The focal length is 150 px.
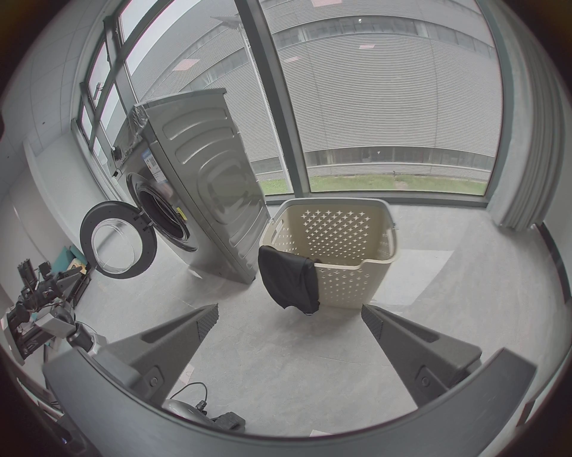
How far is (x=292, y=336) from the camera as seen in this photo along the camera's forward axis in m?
0.53

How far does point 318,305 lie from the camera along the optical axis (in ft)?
1.70

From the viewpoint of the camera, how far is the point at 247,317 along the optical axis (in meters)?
0.62

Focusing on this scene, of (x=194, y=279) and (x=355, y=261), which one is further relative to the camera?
(x=194, y=279)

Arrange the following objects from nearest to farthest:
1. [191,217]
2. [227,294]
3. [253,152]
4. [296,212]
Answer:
1. [191,217]
2. [296,212]
3. [227,294]
4. [253,152]

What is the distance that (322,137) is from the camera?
844mm

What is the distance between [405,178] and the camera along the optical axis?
0.85 metres

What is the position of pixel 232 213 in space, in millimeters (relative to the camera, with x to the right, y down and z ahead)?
(-220, -59, 606)

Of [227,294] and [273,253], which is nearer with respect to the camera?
[273,253]

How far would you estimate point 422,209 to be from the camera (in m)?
0.82

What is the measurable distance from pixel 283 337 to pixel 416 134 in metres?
1.23

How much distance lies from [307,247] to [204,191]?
19.72 inches

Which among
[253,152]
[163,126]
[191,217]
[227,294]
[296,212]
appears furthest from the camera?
[253,152]

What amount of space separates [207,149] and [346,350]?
85.1 cm

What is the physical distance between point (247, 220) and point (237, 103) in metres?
0.76

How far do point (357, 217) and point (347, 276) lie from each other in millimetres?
235

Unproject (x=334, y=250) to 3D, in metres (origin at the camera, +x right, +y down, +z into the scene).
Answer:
(0.214, 0.102, 0.686)

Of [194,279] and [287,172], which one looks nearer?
[194,279]

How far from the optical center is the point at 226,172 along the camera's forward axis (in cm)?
56.0

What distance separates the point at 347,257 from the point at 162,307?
1.14m

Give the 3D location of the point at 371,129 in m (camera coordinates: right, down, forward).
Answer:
(0.481, -0.558, 0.722)

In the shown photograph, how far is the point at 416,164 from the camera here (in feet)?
2.48

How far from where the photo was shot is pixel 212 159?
49.1 cm
